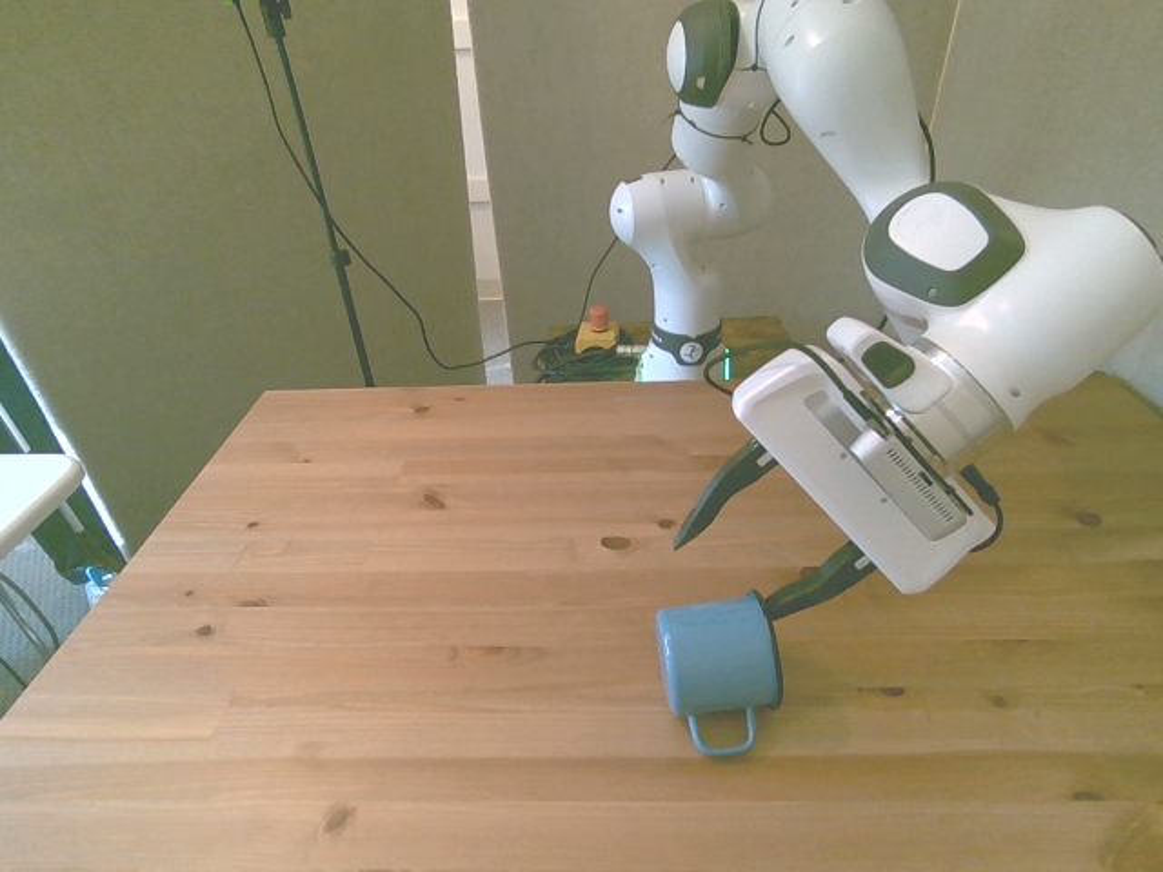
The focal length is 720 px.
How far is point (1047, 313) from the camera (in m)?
0.431
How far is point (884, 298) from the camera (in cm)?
51.9
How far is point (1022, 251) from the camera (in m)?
0.452
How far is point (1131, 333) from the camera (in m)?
0.433
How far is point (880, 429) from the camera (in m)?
0.475
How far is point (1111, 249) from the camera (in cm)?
42.5
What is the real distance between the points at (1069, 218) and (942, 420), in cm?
15.0
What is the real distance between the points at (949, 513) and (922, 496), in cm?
2.1
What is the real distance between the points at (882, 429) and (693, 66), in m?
0.469
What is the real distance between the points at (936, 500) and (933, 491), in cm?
0.7
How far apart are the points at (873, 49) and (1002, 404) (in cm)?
32.8
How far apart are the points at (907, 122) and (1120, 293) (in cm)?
27.0
